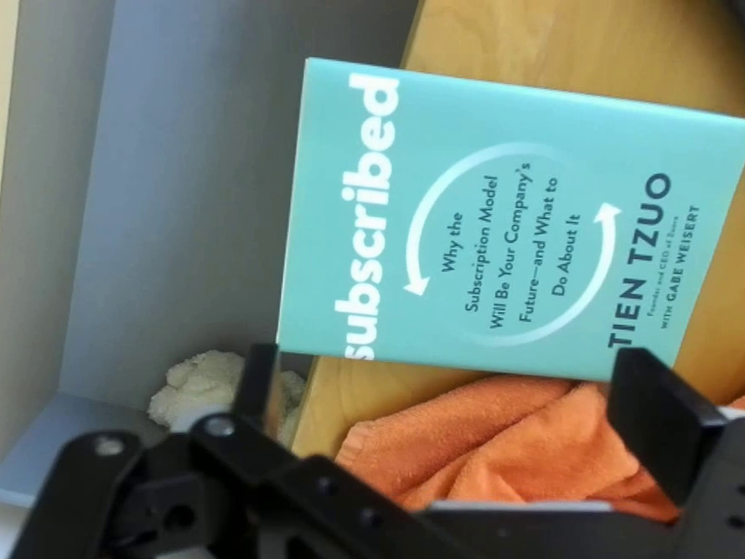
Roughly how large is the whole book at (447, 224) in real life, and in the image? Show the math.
Real size: about 23.3 cm
Opposite edges: (291, 203), (710, 261)
Apparent size = sqrt((710 - 291)^2 + (261 - 203)^2) = 423 px
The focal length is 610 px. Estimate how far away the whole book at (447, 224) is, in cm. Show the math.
Distance = focal length * real size / apparent size = 610 * 23.3 / 423 = 33.6 cm
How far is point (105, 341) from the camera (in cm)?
62.1
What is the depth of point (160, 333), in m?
0.621
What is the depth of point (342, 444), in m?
0.406
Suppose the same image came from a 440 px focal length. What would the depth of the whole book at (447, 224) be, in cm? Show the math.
Distance = focal length * real size / apparent size = 440 * 23.3 / 423 = 24.2 cm
